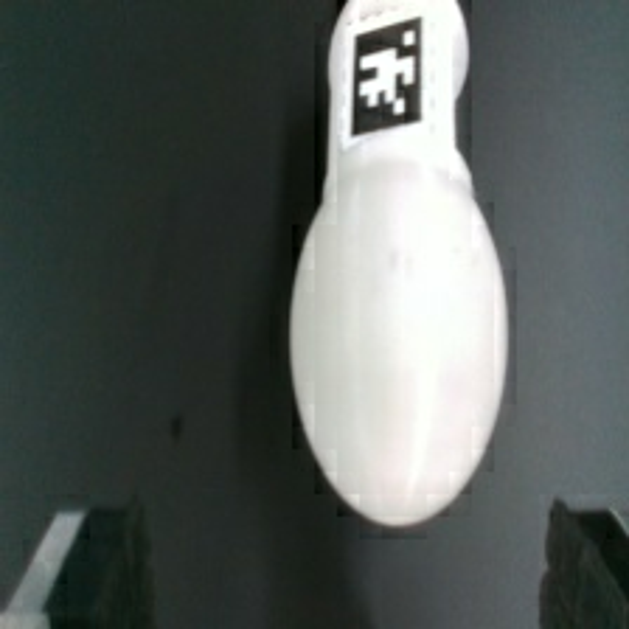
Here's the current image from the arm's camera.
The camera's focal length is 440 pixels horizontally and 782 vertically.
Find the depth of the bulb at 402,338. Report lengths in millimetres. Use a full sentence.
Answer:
Along the camera's viewing axis, the bulb at 402,338 is 107 mm out.
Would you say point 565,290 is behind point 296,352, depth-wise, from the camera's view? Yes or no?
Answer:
Yes.
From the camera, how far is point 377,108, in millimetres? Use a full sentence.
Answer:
Point 377,108 appears at a camera distance of 128 mm.
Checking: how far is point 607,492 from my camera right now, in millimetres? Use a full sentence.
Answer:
From the lens, point 607,492 is about 154 mm away.
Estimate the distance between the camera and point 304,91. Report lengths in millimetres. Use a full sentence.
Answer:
The z-distance from the camera to point 304,91 is 171 mm.
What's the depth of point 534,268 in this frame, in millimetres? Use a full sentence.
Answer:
Along the camera's viewing axis, point 534,268 is 164 mm out.
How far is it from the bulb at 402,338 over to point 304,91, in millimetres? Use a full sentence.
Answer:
The real-world distance between the bulb at 402,338 and point 304,91 is approximately 86 mm.
